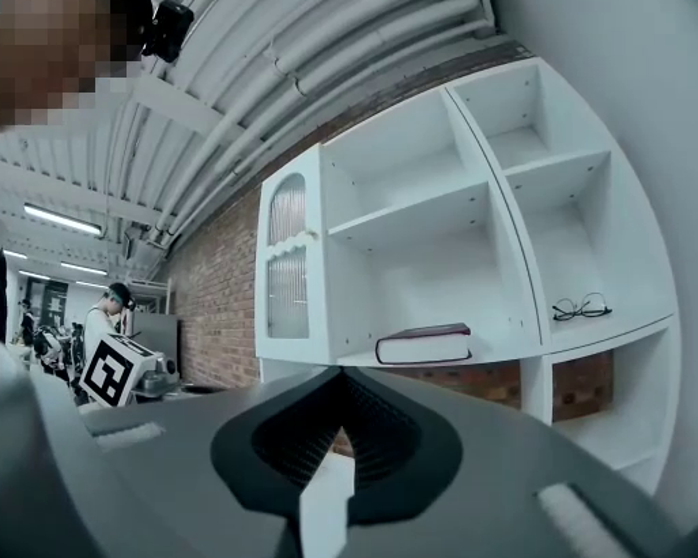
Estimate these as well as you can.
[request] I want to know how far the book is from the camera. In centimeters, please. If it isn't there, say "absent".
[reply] 31.8
